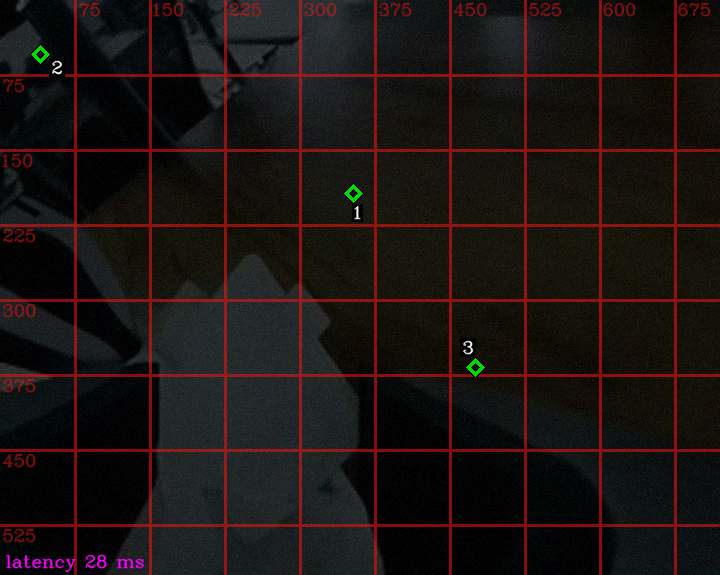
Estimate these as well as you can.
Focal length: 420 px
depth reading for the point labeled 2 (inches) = 17
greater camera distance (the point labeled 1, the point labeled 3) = point labeled 1
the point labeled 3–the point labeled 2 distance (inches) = 26
